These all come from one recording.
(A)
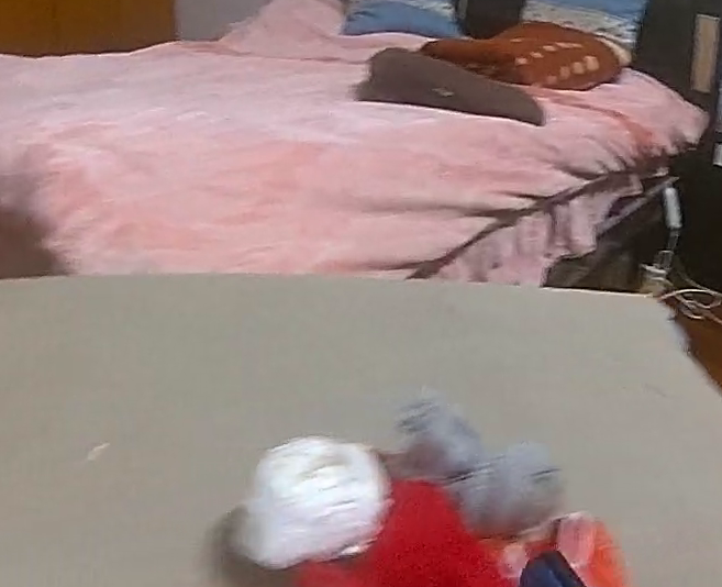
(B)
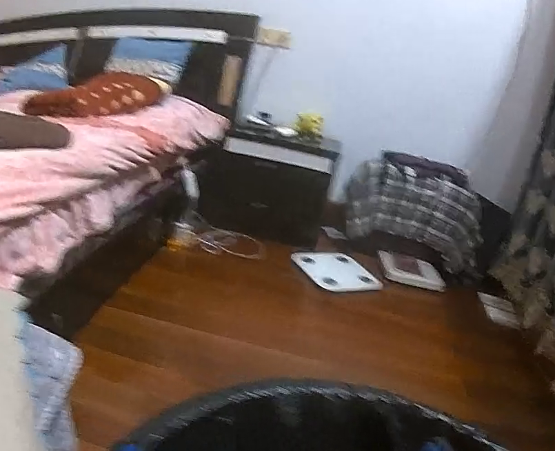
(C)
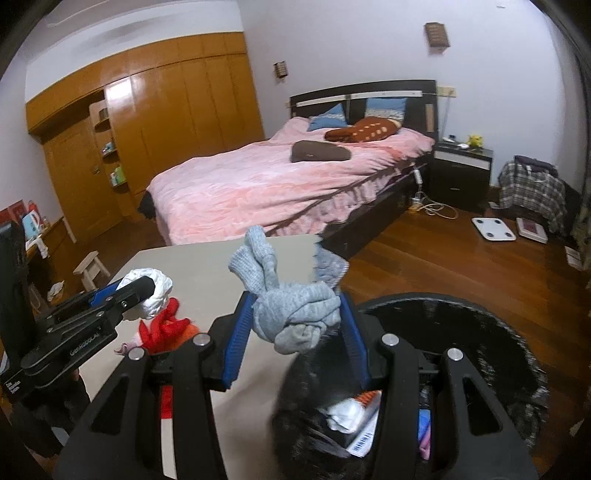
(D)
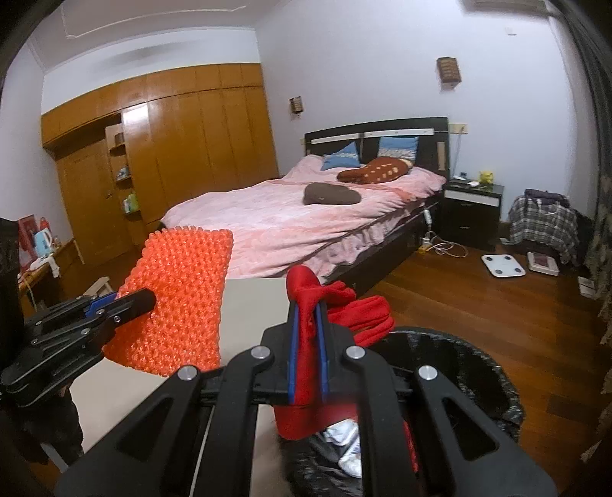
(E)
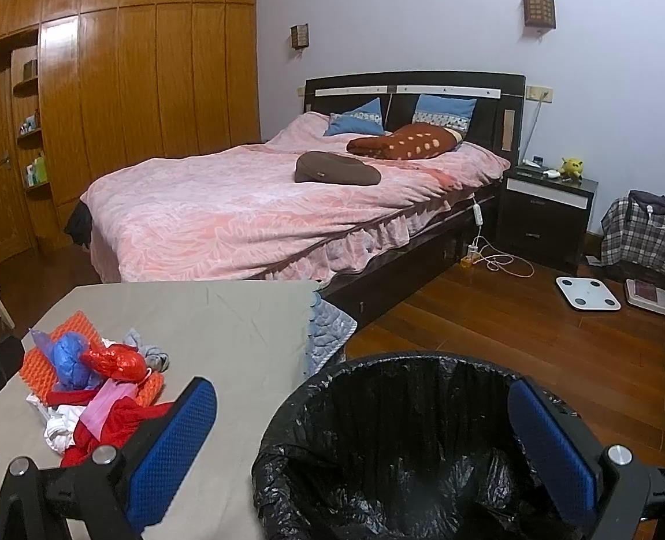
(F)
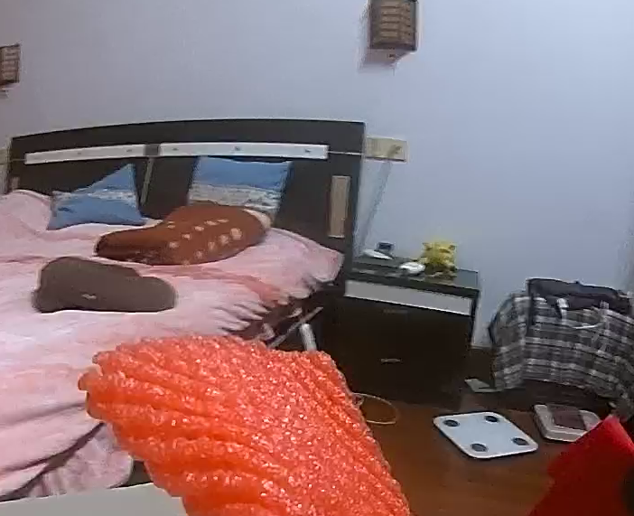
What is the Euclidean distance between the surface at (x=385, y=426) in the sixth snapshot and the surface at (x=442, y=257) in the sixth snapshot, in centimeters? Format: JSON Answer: {"value_cm": 72.8}
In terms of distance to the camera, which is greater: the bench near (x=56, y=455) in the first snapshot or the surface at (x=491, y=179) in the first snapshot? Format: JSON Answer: {"value": "surface at (x=491, y=179) in the first snapshot"}
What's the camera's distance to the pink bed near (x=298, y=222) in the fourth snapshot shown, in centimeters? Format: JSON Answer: {"value_cm": 101.9}
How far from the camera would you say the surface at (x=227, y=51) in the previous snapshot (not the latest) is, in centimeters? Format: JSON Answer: {"value_cm": 306.4}
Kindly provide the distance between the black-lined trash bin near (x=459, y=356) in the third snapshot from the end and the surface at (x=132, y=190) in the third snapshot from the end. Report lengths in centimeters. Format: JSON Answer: {"value_cm": 363.9}
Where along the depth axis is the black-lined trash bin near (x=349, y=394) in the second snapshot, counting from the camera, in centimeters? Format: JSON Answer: {"value_cm": 31.8}
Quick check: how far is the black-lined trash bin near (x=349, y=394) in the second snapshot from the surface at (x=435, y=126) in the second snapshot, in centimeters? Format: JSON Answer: {"value_cm": 190.7}
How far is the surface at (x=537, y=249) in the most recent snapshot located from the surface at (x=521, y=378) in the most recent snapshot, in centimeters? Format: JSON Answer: {"value_cm": 53.8}
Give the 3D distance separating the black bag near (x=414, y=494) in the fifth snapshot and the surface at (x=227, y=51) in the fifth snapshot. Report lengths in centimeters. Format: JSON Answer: {"value_cm": 390.8}
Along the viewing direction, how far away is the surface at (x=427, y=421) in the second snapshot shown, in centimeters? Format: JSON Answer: {"value_cm": 30.6}
